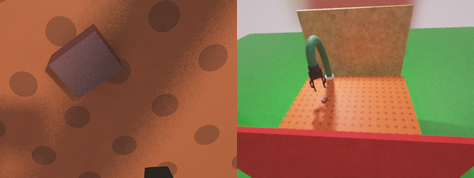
<question>What's the camera's distance to the block at (86,62)?</question>
<answer>7.9 inches</answer>
<question>Which has the larger distance to the camera, the surface at (222,126) or the surface at (101,22)?</question>
<answer>The surface at (222,126)</answer>
<question>Compute the depth of the surface at (191,171) in camera coordinates.</question>
<answer>11.6 inches</answer>
<question>Guess how far the surface at (77,68) is from the lens.</question>
<answer>7.9 inches</answer>
<question>How far does the surface at (86,32) lie from the point of view of this shot?</question>
<answer>7.9 inches</answer>
